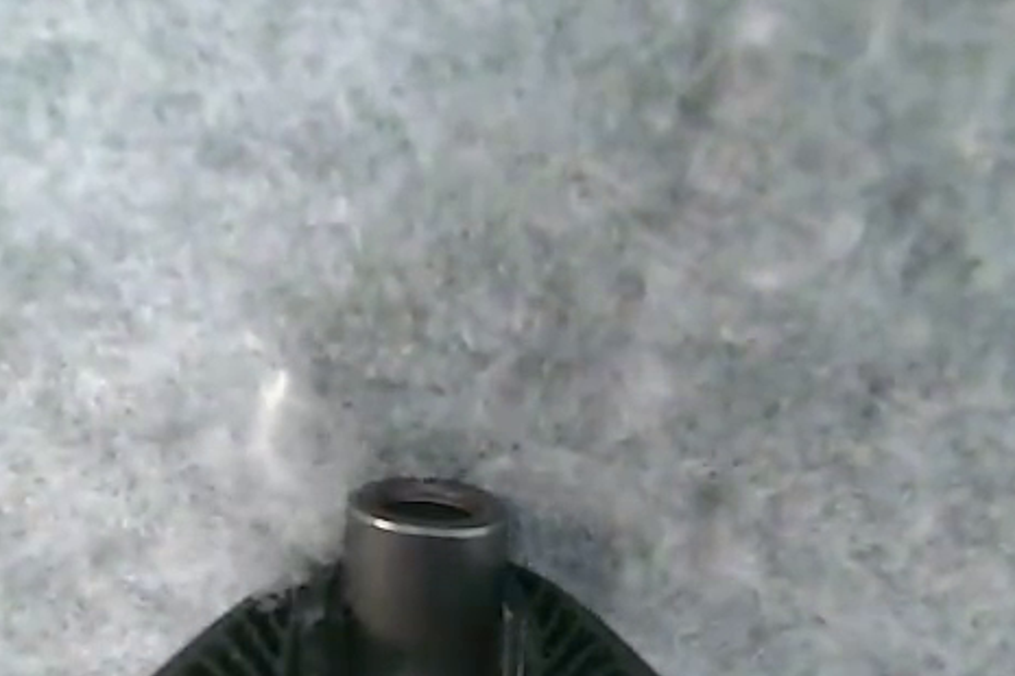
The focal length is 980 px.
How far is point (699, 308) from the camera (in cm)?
10.9
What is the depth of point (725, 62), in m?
0.10
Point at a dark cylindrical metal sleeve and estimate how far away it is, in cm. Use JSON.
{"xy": [426, 539], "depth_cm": 10.4}
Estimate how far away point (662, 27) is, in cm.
10.0
